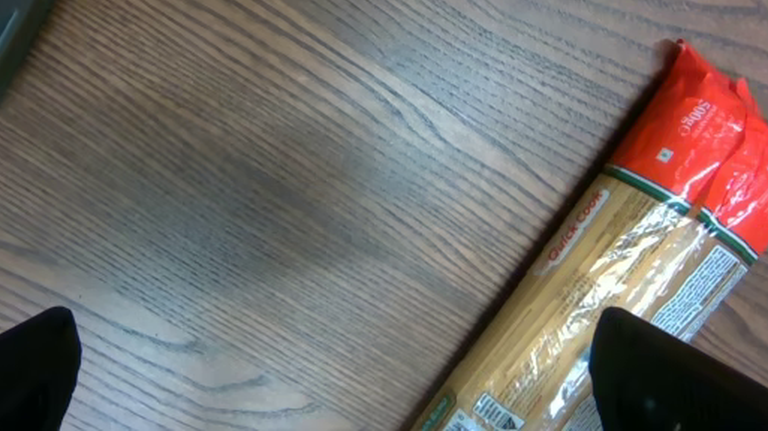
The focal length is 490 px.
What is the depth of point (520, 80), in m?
0.233
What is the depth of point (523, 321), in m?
0.229
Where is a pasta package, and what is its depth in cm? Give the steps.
Location: (677, 216)
Edges: (553, 237), (693, 334)
Size in the image = √((693 − 553)² + (334 − 237)²) = 170 px
Real size ≈ 8.0 cm
Depth = focal length × real size / size in the image = 490 × 8.0 / 170 = 23.1 cm
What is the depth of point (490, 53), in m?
0.230
